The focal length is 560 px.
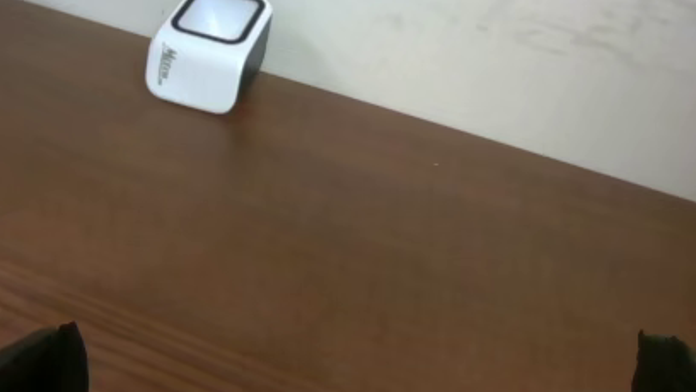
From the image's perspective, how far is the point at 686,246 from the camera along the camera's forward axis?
520 mm

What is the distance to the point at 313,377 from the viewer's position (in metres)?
0.303

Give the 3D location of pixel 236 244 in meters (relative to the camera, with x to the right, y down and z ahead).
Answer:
(-0.076, 0.033, 0.380)

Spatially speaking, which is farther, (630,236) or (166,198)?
(630,236)

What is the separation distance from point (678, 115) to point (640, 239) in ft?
0.514

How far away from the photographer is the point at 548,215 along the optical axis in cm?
51.0

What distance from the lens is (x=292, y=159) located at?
19.37 inches

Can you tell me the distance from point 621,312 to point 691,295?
0.087 m

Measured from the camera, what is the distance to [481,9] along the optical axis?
55.9cm

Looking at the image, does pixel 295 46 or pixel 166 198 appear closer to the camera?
pixel 166 198

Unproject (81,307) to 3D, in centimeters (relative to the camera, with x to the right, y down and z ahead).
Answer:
(-14.6, 6.1, 30.5)

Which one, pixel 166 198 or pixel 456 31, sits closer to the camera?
pixel 166 198

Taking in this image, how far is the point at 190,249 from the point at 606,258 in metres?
0.339

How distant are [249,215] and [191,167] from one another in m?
0.073

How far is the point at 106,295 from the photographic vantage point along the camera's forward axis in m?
0.316

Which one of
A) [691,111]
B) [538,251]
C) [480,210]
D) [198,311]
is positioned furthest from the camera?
[691,111]

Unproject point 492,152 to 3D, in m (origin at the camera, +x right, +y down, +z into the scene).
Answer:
(0.155, -0.047, 0.596)

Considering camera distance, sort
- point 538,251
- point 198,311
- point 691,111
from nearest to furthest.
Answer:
point 198,311 → point 538,251 → point 691,111

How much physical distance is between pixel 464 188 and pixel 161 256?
28.4cm

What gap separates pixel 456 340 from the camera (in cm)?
35.0

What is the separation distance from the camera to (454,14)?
0.568 meters

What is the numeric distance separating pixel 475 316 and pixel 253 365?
0.153 meters

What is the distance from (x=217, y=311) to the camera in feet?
1.071
